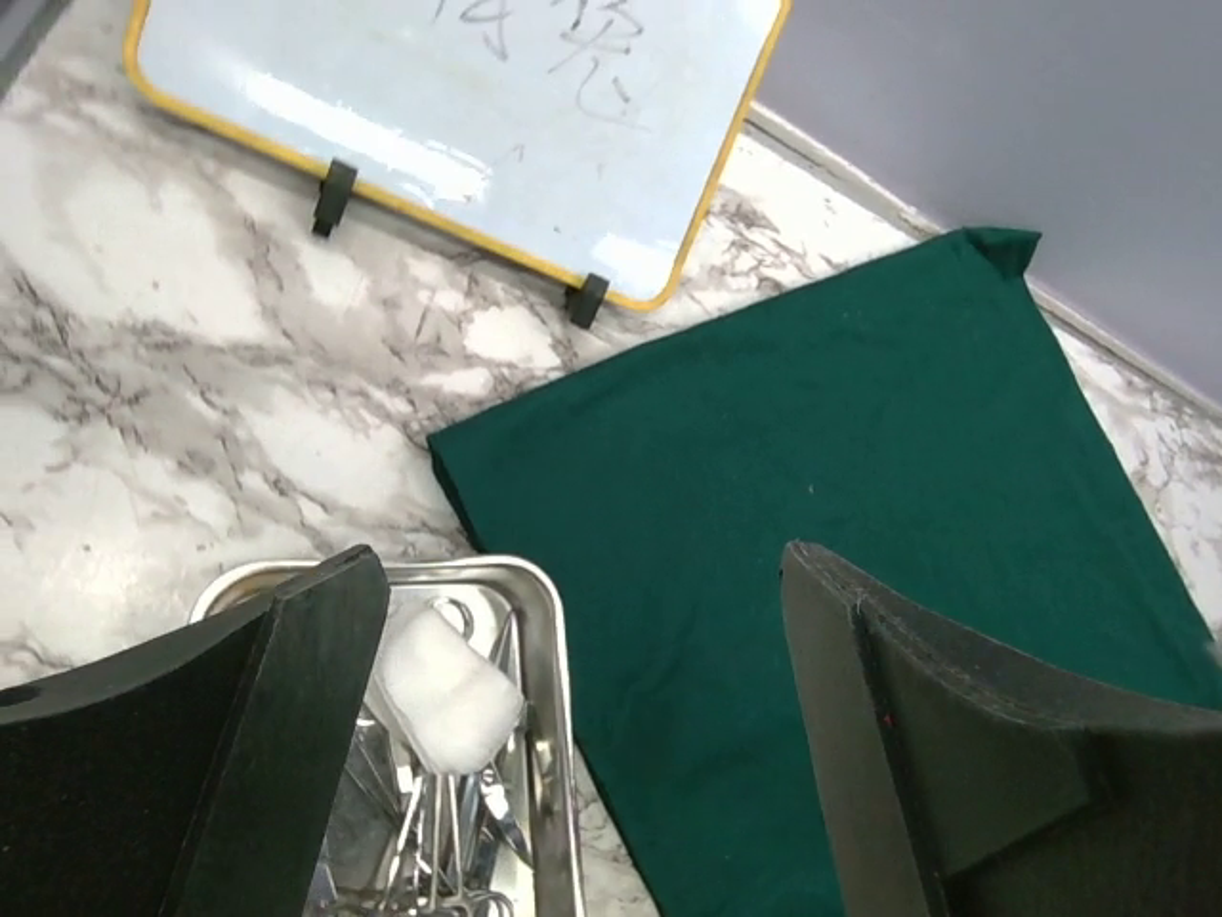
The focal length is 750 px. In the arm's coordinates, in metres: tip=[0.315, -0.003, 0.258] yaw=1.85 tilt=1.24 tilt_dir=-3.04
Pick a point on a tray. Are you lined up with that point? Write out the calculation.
Tray: pixel (499, 587)
Where the gripper would land, going straight down: (371, 653)
Error right in the picture ≈ 0.060 m
Error up in the picture ≈ 0.035 m
Picture right, in the arm's axes = (cos(yaw), sin(yaw)) = (cos(1.85), sin(1.85)) = (-0.276, 0.961)
Picture up, in the arm's axes = (-sin(yaw), cos(yaw)) = (-0.961, -0.276)
Move = error right × picture right + error up × picture up = 0.060 × (-0.276, 0.961) + 0.035 × (-0.961, -0.276) = (-0.050, 0.048) m
Target = tip + move = (0.315, -0.003) + (-0.050, 0.048) = (0.265, 0.045) m
Length of the move = √((-0.050)² + 0.048²) = 0.069 m
Lined up (within 0.02 m)? 0.069 ≥ 0.02, so no
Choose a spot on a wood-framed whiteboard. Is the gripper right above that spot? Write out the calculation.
Wood-framed whiteboard: pixel (554, 132)
Where the gripper would land, going straight down: (371, 653)
Error right in the picture ≈ 0.060 m
Error up in the picture ≈ 0.273 m
Picture right, in the arm's axes = (cos(yaw), sin(yaw)) = (cos(1.85), sin(1.85)) = (-0.276, 0.961)
Picture up, in the arm's axes = (-sin(yaw), cos(yaw)) = (-0.961, -0.276)
Move = error right × picture right + error up × picture up = 0.060 × (-0.276, 0.961) + 0.273 × (-0.961, -0.276) = (-0.279, -0.018) m
Target = tip + move = (0.315, -0.003) + (-0.279, -0.018) = (0.036, -0.021) m
Length of the move = √((-0.279)² + (-0.018)²) = 0.280 m
Lined up (within 0.02 m)? 0.280 ≥ 0.02, so no
